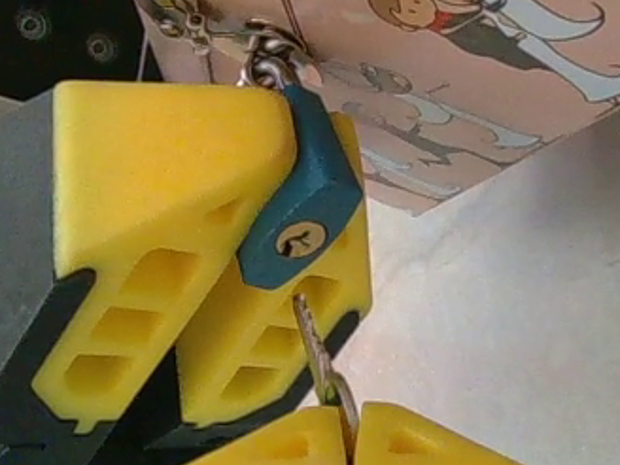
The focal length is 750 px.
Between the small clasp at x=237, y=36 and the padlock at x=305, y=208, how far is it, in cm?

Straight line: 4.1 cm.

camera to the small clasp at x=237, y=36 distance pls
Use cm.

I'd estimate 13.5 cm.

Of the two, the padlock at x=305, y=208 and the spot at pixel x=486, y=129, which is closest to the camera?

The padlock at x=305, y=208, I think.

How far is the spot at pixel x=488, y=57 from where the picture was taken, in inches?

It's 4.3 in away.

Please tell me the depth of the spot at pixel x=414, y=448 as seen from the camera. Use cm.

8.2 cm.

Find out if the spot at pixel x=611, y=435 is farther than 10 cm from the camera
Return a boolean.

true

